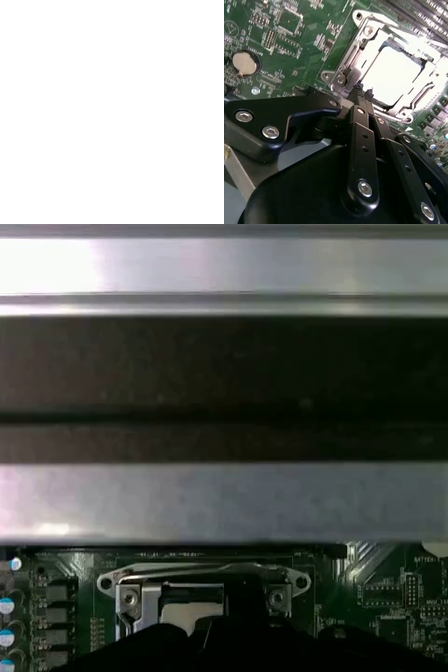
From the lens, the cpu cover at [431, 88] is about 16.2 centimetres away.
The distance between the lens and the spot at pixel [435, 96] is 17.0 centimetres.
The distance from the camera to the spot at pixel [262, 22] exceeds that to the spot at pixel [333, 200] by 8.6 centimetres.
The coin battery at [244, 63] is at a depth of 15.9 centimetres.
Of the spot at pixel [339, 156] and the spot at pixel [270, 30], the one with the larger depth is the spot at pixel [270, 30].
